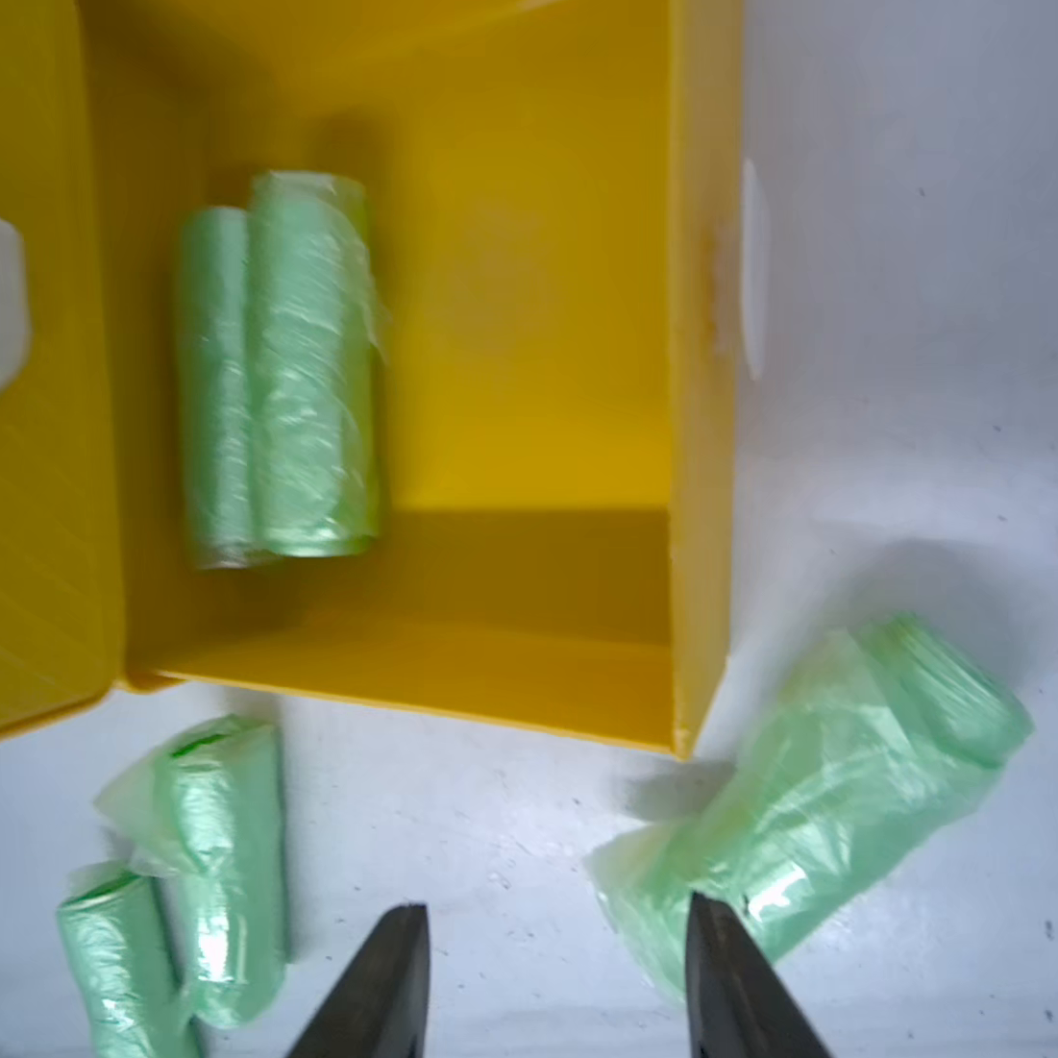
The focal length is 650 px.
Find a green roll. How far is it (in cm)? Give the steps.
Location: (311, 309)
Edges: (248, 365), (373, 363)
Size in pixels = sqrt((373 - 248)**2 + (365 - 363)**2) = 125 px
True size ~ 3.7 cm
Depth = focal length * true size / size in pixels = 650 * 3.7 / 125 = 19.2 cm
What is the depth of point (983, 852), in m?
0.17
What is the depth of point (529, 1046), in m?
0.24
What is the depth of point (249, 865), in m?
0.25
